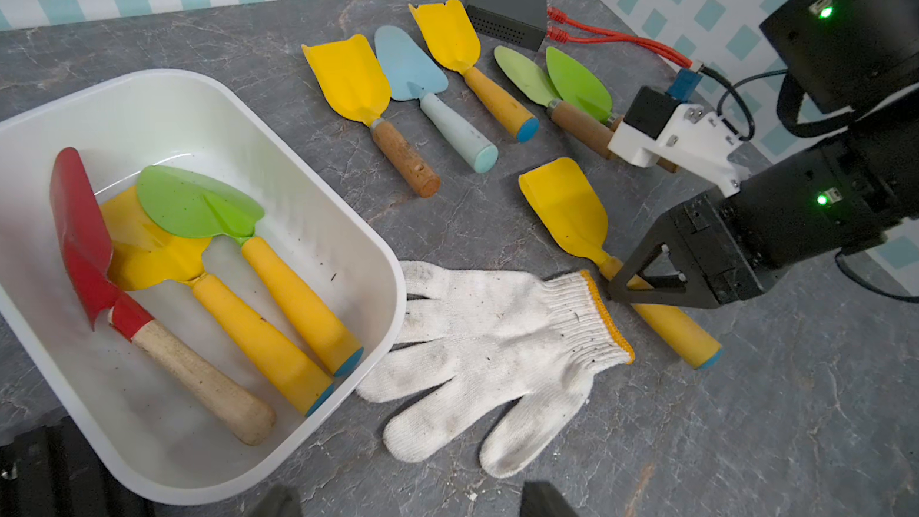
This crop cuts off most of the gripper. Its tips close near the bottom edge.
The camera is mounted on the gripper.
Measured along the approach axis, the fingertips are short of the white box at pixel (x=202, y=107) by 25 cm.
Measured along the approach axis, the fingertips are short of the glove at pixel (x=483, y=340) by 18 cm.
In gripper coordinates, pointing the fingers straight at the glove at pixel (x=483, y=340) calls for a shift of 6 cm right and 8 cm down.
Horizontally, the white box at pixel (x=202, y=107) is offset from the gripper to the left.
